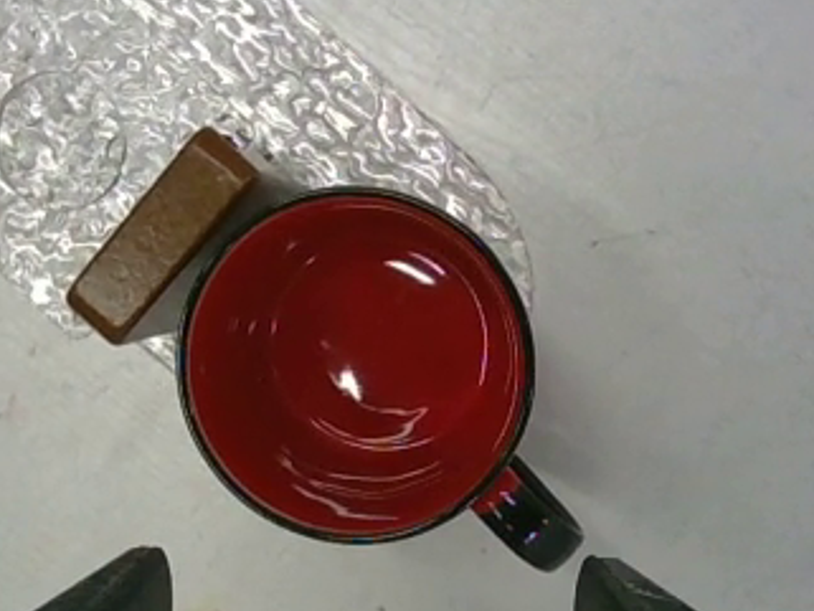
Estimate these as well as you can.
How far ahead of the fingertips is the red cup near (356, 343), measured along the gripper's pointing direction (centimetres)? 15.5 cm ahead.
